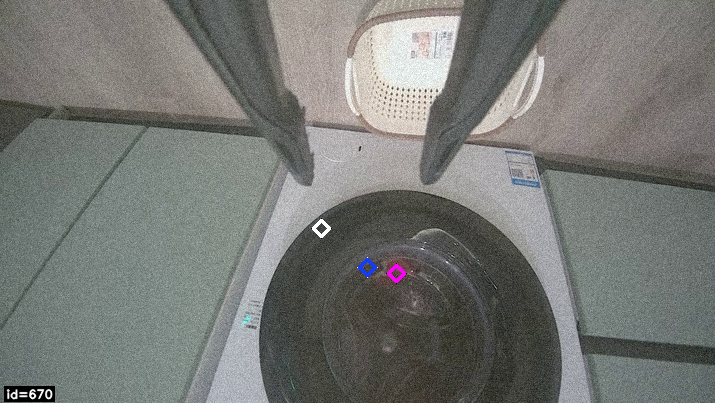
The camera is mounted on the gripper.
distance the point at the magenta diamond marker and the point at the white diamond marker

17.7 centimetres.

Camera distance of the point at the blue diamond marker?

55.2 centimetres.

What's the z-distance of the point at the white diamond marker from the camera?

52.9 centimetres.

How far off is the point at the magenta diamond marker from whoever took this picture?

56.0 centimetres.

